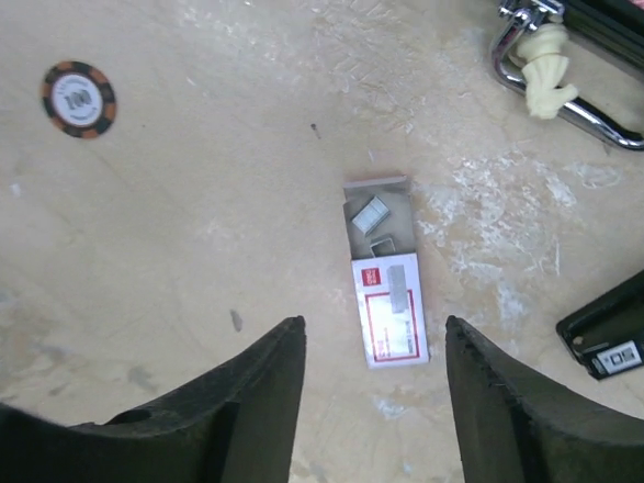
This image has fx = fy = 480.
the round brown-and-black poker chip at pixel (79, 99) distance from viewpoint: 25.7 centimetres.
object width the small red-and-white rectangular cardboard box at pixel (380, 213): 3.7 centimetres.
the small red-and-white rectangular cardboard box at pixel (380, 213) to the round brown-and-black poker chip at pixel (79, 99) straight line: 17.5 centimetres.
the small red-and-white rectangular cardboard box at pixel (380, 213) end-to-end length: 10.7 centimetres.
